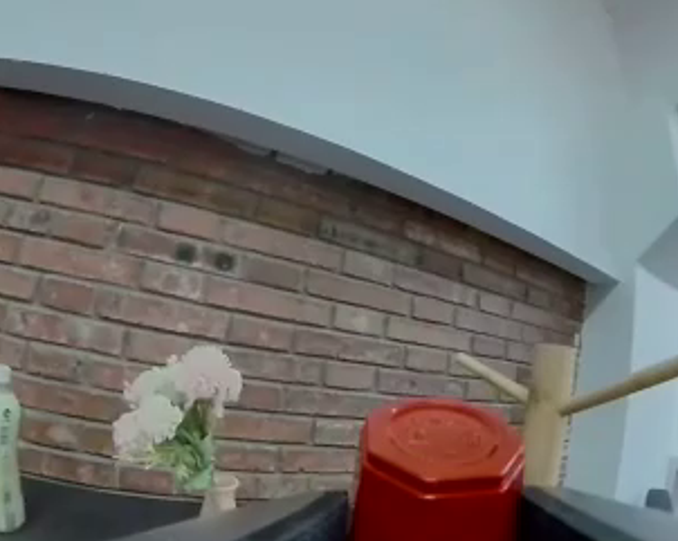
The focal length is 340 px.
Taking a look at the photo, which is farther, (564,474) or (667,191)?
(564,474)

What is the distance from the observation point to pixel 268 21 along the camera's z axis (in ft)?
1.994

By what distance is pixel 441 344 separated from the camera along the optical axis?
29.67 inches

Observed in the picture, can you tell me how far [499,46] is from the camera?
80.6 cm

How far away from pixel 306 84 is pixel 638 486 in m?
1.404

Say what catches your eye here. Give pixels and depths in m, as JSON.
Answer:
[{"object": "red cup", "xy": [432, 537], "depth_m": 0.076}]

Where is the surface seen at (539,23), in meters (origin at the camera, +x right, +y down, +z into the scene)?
(0.619, -0.880, 0.910)

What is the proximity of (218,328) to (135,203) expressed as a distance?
280 millimetres

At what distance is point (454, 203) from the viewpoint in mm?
696

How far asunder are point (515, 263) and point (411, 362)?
42.7 centimetres

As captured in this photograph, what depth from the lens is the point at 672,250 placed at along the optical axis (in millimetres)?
759

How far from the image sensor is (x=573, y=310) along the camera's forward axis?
0.916 metres

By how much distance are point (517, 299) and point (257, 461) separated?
0.761 metres

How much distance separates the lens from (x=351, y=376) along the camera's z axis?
26.78 inches

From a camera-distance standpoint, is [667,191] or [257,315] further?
[667,191]

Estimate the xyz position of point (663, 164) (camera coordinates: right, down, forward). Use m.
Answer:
(0.980, -0.381, 0.746)

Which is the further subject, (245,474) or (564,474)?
(564,474)

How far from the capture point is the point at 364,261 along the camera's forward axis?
733 mm
